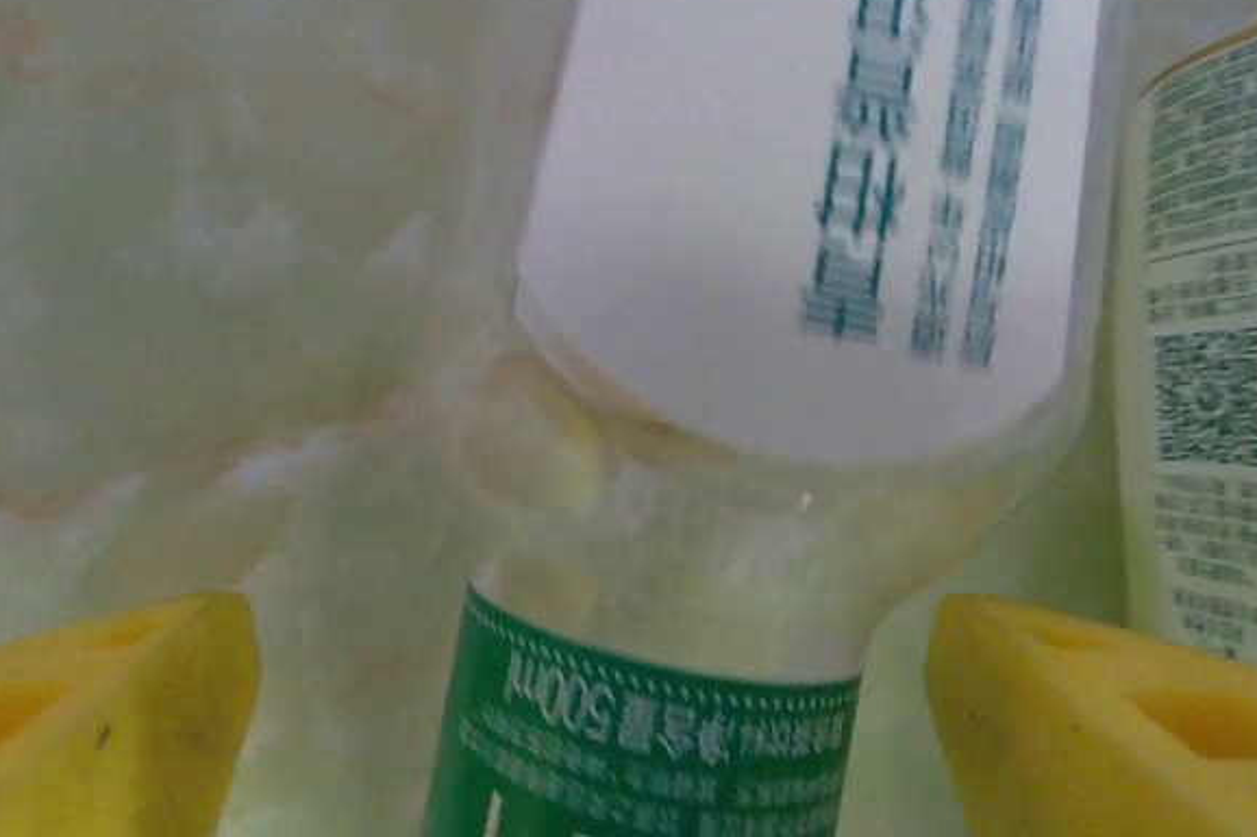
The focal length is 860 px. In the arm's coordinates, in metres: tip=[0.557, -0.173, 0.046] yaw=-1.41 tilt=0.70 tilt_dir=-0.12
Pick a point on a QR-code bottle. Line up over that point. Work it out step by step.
QR-code bottle: pixel (1212, 383)
Spot straight below the gripper: (590, 581)
Offset right in the picture ≈ 0.077 m
Offset up in the picture ≈ 0.023 m
Picture right, in the arm's axes = (cos(yaw), sin(yaw)) = (cos(-1.41), sin(-1.41)) = (0.160, -0.987)
Picture up, in the arm's axes = (-sin(yaw), cos(yaw)) = (0.987, 0.160)
Move = offset right × picture right + offset up × picture up = 0.077 × (0.160, -0.987) + 0.023 × (0.987, 0.160) = (0.035, -0.072) m
New position = tip + move = (0.557, -0.173) + (0.035, -0.072) = (0.592, -0.245) m
Length of the move = √(0.035² + (-0.072)²) = 0.080 m
Already lined up (within 0.02 m)? 0.080 ≥ 0.02, so no
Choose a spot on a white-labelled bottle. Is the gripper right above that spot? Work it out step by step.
White-labelled bottle: pixel (820, 164)
Spot straight below the gripper: (590, 581)
Offset right in the picture ≈ 0.008 m
Offset up in the picture ≈ 0.035 m
Picture right, in the arm's axes = (cos(yaw), sin(yaw)) = (cos(-1.41), sin(-1.41)) = (0.160, -0.987)
Picture up, in the arm's axes = (-sin(yaw), cos(yaw)) = (0.987, 0.160)
Move = offset right × picture right + offset up × picture up = 0.008 × (0.160, -0.987) + 0.035 × (0.987, 0.160) = (0.036, -0.002) m
New position = tip + move = (0.557, -0.173) + (0.036, -0.002) = (0.593, -0.175) m
Length of the move = √(0.036² + (-0.002)²) = 0.036 m
Lined up (within 0.02 m)? 0.036 ≥ 0.02, so no
